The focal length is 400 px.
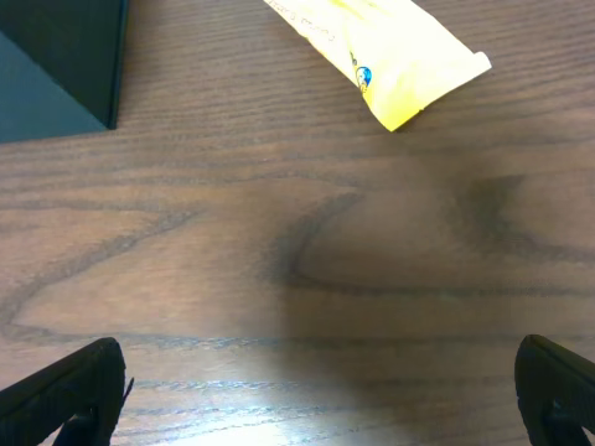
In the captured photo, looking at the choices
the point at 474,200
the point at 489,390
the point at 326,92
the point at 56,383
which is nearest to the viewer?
the point at 56,383

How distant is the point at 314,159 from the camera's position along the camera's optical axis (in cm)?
20.4

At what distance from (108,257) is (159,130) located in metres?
0.07

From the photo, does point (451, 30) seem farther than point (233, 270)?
Yes

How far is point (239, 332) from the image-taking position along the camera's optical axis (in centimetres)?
18.3

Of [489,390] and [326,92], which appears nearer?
[489,390]

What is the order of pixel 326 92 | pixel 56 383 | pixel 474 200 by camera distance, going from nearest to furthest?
pixel 56 383 < pixel 474 200 < pixel 326 92

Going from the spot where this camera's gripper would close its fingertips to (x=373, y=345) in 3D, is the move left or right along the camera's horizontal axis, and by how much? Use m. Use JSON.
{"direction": "right", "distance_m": 0.030}

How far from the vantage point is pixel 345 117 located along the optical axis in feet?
0.69

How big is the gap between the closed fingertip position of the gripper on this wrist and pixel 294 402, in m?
0.09

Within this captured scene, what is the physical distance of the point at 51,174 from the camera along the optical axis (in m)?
0.22

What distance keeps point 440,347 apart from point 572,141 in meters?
0.12

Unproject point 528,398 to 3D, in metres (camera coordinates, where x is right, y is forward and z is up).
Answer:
(0.050, 0.085, -0.038)

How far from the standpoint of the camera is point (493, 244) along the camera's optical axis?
180 mm

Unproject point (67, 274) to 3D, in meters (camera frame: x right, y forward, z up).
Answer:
(-0.113, 0.202, -0.025)

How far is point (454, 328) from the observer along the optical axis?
0.565 ft

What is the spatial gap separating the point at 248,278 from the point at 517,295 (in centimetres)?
12.1

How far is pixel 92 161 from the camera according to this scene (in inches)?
8.62

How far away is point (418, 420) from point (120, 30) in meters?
0.26

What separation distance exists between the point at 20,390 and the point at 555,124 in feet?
0.75

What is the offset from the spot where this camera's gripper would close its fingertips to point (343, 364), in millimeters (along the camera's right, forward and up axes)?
(17, 79, -27)

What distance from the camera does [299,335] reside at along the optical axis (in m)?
0.18

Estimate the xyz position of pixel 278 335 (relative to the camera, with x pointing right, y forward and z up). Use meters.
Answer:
(-0.008, 0.181, -0.050)

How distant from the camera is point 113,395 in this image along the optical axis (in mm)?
96

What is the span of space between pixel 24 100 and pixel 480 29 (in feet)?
0.77

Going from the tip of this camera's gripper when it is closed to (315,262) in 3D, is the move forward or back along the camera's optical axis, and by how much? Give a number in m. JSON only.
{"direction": "forward", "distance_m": 0.094}
